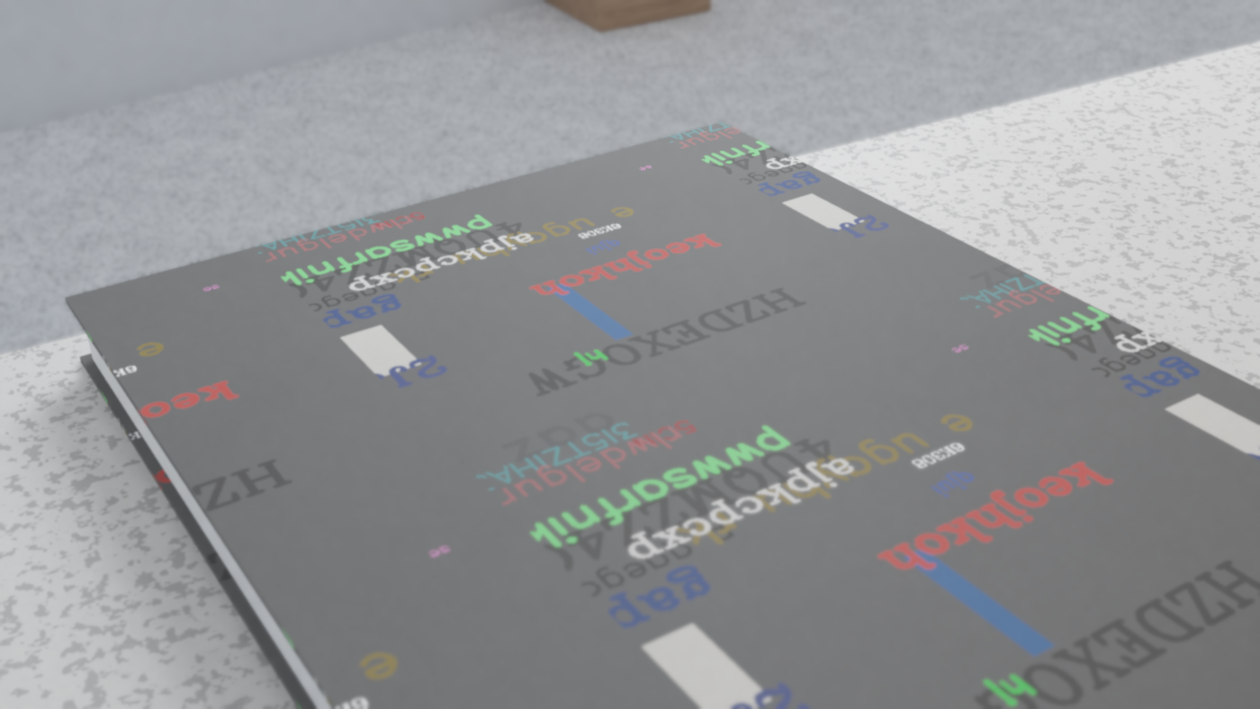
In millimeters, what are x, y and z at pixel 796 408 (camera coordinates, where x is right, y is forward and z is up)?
(21, 184, -7)

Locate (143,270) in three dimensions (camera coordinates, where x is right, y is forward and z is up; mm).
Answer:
(-645, 1928, 112)

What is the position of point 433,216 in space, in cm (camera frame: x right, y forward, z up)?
(-3.2, 23.7, 2.3)

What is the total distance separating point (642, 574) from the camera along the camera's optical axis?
156mm

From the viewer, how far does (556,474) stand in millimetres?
172

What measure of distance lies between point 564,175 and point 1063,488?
113 mm

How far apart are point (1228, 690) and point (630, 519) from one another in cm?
6.4

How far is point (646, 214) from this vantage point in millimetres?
236

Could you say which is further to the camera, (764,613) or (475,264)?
(475,264)

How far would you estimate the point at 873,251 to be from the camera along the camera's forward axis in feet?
0.727

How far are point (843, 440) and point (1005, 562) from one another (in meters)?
0.028

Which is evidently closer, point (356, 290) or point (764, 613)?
point (764, 613)

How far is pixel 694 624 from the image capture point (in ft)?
0.487

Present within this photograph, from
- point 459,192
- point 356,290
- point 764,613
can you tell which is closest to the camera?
point 764,613

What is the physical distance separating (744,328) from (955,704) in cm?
7.5

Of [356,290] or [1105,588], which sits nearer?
[1105,588]

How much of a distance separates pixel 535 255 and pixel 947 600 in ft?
0.316

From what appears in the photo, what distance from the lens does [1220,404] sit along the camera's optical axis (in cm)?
18.1

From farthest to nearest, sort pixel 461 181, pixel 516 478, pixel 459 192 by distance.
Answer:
pixel 461 181 → pixel 459 192 → pixel 516 478

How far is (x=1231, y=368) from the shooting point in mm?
210

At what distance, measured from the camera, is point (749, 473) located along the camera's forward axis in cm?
17.1

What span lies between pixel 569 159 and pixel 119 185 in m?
0.676

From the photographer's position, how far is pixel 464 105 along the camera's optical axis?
2435 millimetres
